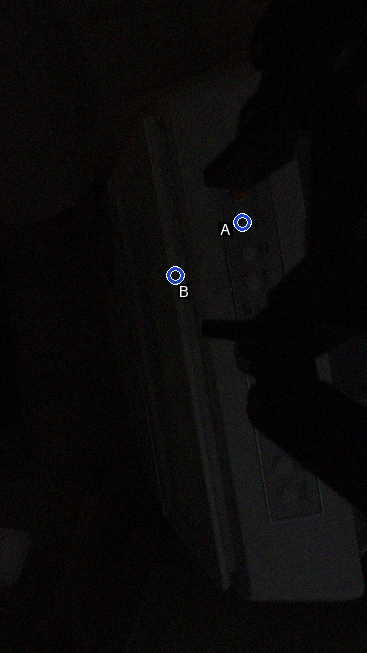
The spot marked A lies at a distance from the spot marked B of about 0.073 m.
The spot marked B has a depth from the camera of 0.328 m.
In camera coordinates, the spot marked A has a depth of 0.320 m.
